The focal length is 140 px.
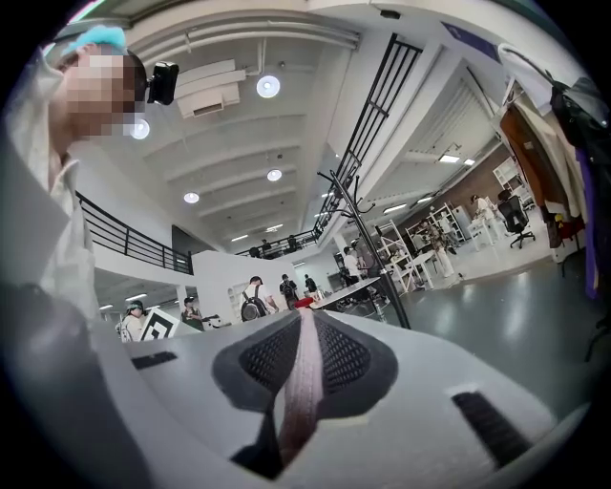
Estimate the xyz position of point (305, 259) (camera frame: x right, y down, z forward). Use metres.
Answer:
(-0.065, 1.022, 7.296)

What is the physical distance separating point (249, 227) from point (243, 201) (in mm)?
2757

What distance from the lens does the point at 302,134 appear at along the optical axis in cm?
495.7

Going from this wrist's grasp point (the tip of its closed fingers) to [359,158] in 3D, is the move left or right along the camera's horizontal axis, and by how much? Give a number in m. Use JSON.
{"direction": "right", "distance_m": 1.325}

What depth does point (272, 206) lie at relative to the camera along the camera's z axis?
841.3cm

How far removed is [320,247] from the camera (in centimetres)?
725.1

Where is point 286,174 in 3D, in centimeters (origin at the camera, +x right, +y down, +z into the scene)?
(-94.6, -316.9, 666.6)

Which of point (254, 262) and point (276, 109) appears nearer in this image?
point (276, 109)

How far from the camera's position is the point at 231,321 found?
15.253ft

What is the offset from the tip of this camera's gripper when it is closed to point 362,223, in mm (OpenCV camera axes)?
(364, -151, 778)

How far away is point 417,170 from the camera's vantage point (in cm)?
323.1

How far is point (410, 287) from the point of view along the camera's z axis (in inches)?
114.47

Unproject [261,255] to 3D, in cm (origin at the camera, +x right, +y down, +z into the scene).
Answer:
(-246.5, 88.7, 765.4)

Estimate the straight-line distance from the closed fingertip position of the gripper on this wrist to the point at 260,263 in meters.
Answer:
6.018

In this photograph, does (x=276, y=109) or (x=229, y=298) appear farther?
(x=229, y=298)

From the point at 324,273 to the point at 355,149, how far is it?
18.789ft

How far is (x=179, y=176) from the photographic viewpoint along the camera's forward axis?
4.274m

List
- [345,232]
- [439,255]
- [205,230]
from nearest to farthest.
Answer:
[439,255], [345,232], [205,230]

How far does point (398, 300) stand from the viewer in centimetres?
74.2

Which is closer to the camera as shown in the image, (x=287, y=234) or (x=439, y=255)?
(x=439, y=255)

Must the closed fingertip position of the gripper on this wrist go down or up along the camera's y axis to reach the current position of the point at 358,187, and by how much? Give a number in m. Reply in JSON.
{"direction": "up", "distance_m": 1.318}

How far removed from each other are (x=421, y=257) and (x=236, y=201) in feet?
26.453

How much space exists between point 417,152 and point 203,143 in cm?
625.8

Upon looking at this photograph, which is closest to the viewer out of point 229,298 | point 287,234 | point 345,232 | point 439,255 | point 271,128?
point 439,255

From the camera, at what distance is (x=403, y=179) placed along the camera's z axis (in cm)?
352.3

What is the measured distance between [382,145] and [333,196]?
116.69 inches

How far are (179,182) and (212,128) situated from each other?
2.727m
